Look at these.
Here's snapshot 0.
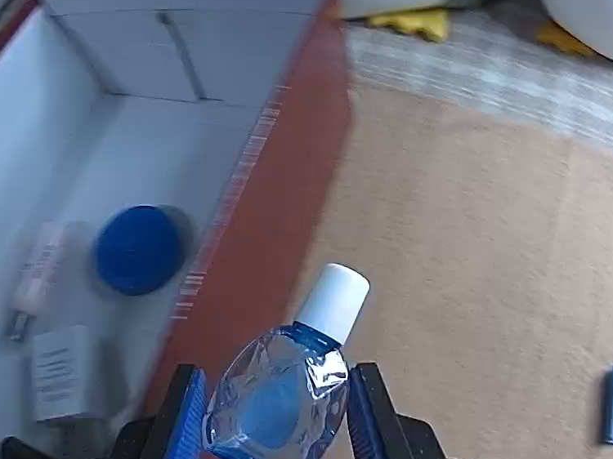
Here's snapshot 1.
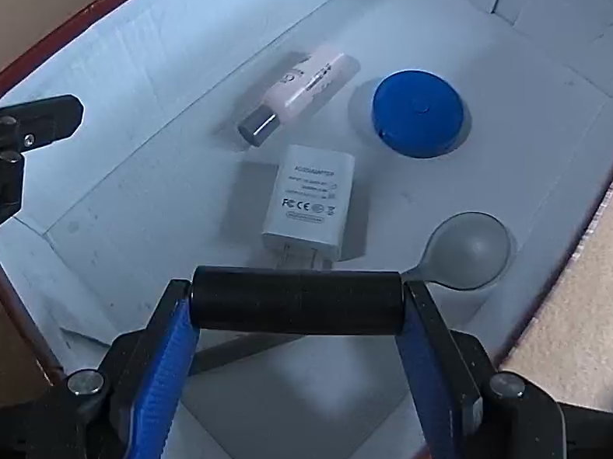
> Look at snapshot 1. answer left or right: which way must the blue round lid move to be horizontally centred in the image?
left
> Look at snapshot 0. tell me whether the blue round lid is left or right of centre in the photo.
left
